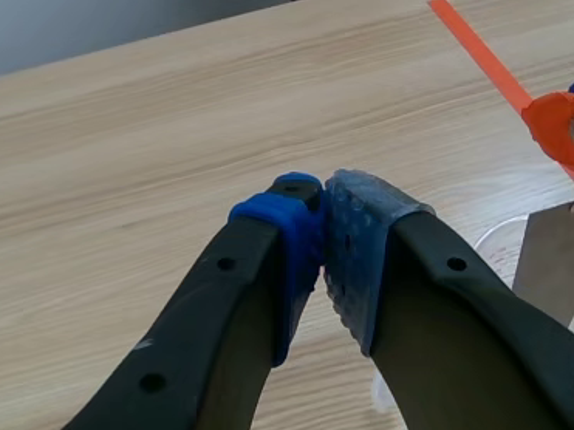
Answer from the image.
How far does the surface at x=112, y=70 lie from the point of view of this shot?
60.7 cm
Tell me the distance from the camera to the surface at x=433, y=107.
52.1 cm
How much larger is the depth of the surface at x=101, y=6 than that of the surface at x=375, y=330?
78.4 cm
